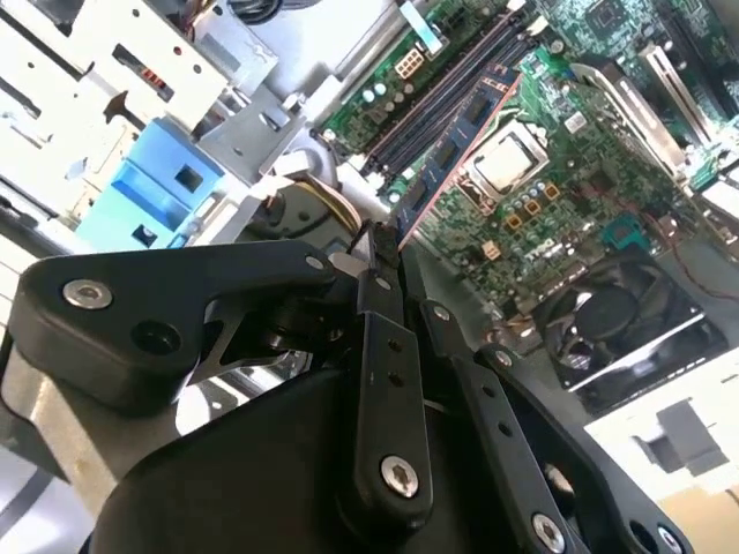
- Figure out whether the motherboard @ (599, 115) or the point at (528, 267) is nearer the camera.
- That's the motherboard @ (599, 115).
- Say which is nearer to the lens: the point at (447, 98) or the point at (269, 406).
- The point at (269, 406), by the look of it.
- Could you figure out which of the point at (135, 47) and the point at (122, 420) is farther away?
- Probably the point at (135, 47).
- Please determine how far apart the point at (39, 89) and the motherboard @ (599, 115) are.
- ~32.7 cm
